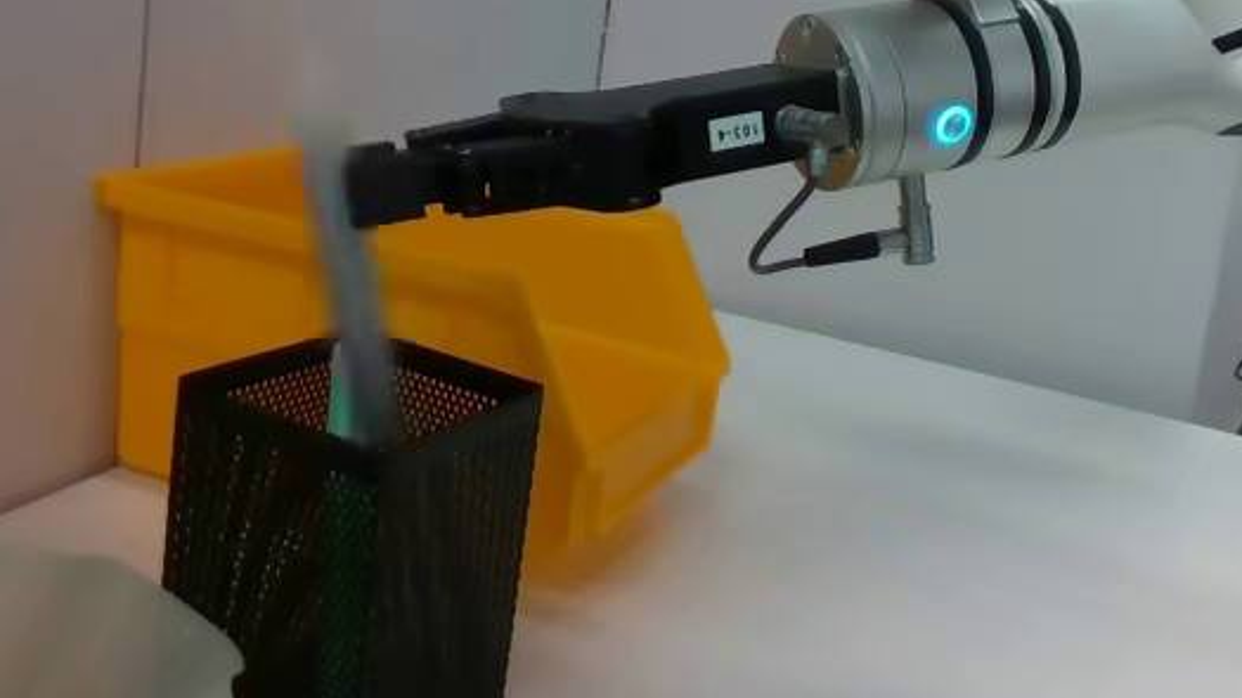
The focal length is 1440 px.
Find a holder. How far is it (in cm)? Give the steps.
Location: (358, 554)
Edges: (166, 517), (525, 544)
Size in the image = √((525 - 166)² + (544 - 517)²) = 360 px
Physical size ≈ 9.7 cm
Distance from the camera = focal length · physical size / size in the image = 1440 · 9.7 / 360 = 38.8 cm
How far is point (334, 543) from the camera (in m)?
0.366
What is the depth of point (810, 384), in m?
0.796
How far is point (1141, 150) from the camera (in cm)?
85.6
